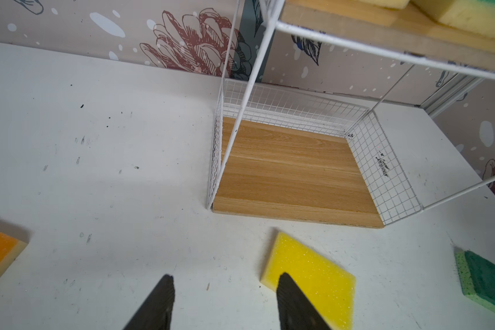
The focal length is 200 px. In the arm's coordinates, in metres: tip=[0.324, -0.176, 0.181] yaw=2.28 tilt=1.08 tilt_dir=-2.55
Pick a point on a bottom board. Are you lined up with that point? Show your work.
Bottom board: pixel (294, 175)
Going straight down, the gripper lands at: (192, 303)
Gap right in the picture ≈ 0.162 m
Gap up in the picture ≈ 0.178 m
Picture right, in the arm's axes = (cos(yaw), sin(yaw)) = (cos(2.28), sin(2.28)) = (-0.651, 0.759)
Picture up, in the arm's axes = (-sin(yaw), cos(yaw)) = (-0.759, -0.651)
Move = gap right × picture right + gap up × picture up = 0.162 × (-0.651, 0.759) + 0.178 × (-0.759, -0.651) = (-0.241, 0.007) m
New position = tip + move = (0.324, -0.176) + (-0.241, 0.007) = (0.083, -0.169) m
Distance to move = √((-0.241)² + 0.007²) = 0.241 m
Lined up (within 0.02 m)? 0.241 ≥ 0.02, so no
